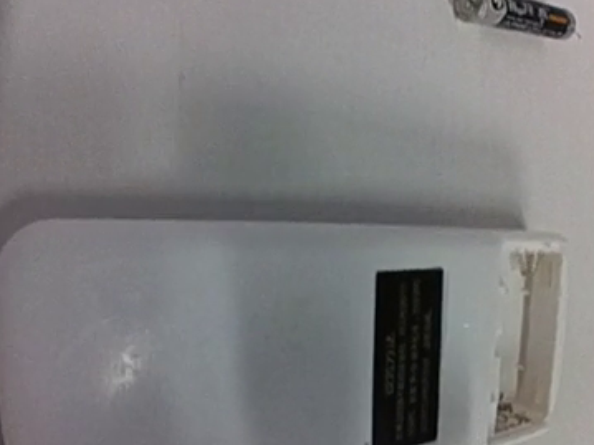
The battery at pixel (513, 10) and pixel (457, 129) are 4 centimeters apart.
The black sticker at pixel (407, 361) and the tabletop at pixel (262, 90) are 6 centimeters apart.
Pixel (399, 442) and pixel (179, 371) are 5 centimeters apart.
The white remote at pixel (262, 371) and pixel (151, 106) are 5 centimeters apart.
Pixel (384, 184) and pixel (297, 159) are 2 centimeters apart.
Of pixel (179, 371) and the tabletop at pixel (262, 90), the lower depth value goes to pixel (179, 371).
